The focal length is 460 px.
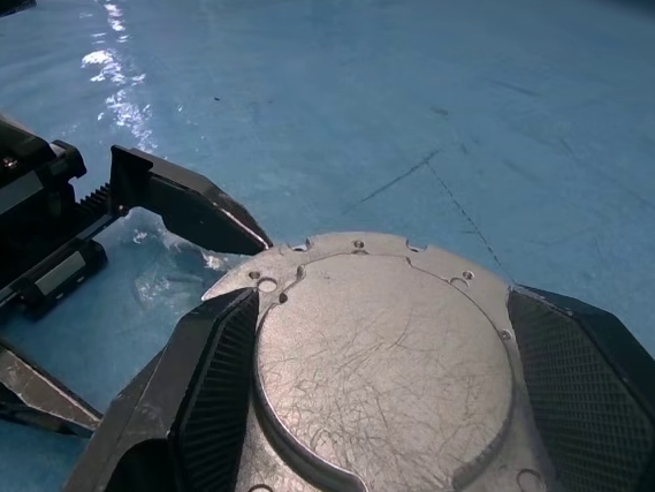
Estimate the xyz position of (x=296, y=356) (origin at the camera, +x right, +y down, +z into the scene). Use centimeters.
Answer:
(-0.6, 2.3, 9.4)

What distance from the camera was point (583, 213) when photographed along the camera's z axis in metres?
0.21

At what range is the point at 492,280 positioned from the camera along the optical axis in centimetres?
11.9

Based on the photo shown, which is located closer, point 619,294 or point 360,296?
point 360,296

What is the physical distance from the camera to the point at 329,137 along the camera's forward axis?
251mm

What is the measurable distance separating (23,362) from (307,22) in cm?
34.5

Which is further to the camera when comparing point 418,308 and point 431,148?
point 431,148

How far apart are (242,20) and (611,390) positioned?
39.5 centimetres

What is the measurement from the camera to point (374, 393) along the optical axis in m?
0.09

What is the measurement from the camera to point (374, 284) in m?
0.11

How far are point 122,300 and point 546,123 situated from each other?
0.788 feet

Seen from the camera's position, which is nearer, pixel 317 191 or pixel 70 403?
pixel 70 403

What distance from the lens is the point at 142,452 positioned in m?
0.06

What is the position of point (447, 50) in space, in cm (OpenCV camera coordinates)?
(8.8, -14.5, 33.5)

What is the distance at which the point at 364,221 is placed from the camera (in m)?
0.20

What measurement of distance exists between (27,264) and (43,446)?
62mm

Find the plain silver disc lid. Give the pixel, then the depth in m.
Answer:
(382, 368), 0.091 m

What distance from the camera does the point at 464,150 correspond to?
0.24 meters
